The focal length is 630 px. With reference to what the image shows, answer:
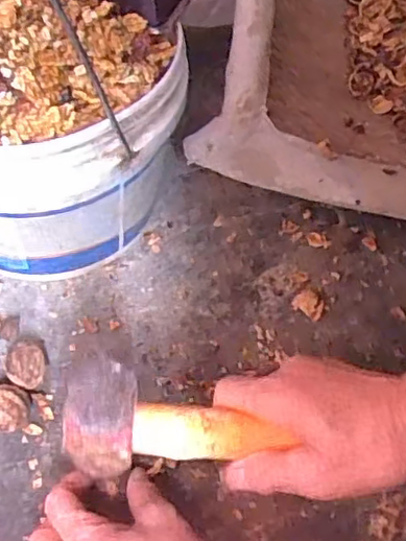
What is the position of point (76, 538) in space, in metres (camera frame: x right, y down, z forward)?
(-0.067, 0.140, 0.350)

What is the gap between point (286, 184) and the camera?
0.494m

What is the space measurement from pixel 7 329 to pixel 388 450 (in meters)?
0.280

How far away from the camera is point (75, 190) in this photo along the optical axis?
39.4cm

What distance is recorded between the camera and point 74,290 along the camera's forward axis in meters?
0.500

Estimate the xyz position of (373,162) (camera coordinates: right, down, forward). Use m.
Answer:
(0.146, -0.094, 0.540)

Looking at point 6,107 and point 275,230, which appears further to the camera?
point 275,230

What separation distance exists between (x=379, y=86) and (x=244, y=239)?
196 millimetres

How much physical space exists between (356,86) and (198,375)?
30.0 centimetres

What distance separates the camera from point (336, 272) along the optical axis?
53.0cm

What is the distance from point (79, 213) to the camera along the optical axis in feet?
1.421

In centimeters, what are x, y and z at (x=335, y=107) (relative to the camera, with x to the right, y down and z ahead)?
(11.9, -14.7, 55.6)

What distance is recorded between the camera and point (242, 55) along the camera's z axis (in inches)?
19.32

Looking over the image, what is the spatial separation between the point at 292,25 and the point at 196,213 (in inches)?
8.01

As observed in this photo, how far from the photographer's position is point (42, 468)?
16.99 inches

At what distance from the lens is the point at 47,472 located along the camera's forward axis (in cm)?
43.0

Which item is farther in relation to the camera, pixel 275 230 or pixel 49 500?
pixel 275 230

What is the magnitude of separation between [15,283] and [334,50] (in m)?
0.375

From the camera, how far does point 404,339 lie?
50.4cm

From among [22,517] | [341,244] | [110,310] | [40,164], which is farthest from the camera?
[341,244]

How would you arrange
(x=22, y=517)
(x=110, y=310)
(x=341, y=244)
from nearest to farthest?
1. (x=22, y=517)
2. (x=110, y=310)
3. (x=341, y=244)

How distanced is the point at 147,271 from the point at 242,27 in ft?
0.701

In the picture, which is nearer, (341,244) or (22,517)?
(22,517)
